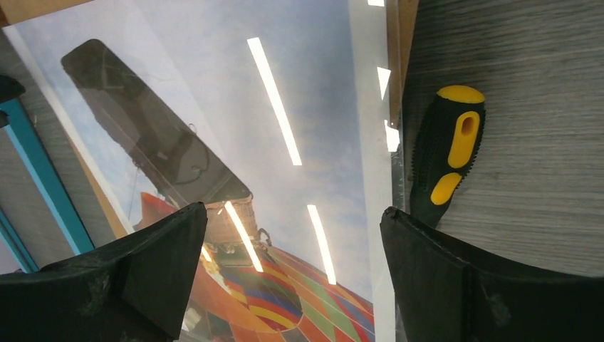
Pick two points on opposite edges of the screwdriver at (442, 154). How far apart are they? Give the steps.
Physical size ≈ 2.9 cm
Edge pixels: (415, 145), (472, 164)
Size in the image = √((472 - 415)² + (164 - 145)²) = 60 px
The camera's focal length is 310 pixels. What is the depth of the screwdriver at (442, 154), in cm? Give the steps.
Depth = focal length × physical size / size in the image = 310 × 2.9 / 60 = 15.0 cm
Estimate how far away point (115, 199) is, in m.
0.329
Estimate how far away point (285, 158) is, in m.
0.205
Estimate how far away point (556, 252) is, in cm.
17.3
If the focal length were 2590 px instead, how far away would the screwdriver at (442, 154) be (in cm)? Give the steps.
Depth = focal length × physical size / size in the image = 2590 × 2.9 / 60 = 125.2 cm
